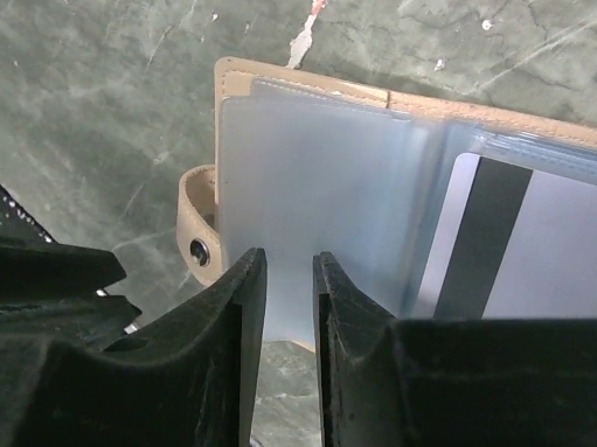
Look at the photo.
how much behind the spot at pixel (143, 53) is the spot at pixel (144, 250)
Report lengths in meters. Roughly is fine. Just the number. 0.05
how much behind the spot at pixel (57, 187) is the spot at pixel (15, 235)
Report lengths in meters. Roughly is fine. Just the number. 0.04
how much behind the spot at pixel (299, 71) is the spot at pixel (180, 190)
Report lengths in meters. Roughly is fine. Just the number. 0.03
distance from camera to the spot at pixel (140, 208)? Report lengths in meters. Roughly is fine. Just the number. 0.21
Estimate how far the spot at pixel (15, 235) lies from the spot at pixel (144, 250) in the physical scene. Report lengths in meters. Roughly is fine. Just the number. 0.11
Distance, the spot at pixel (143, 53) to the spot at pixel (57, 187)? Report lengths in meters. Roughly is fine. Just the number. 0.10
